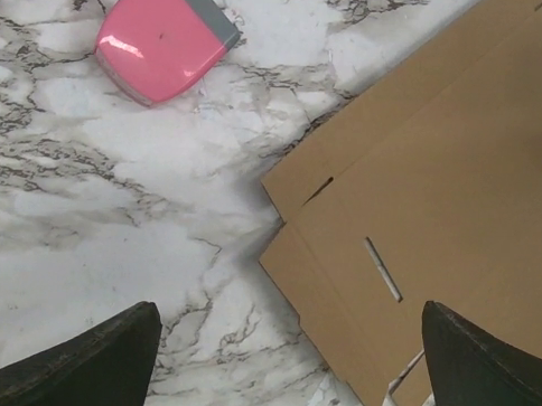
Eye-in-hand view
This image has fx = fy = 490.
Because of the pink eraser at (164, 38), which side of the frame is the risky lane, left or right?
left
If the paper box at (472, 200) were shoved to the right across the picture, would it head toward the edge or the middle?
the edge
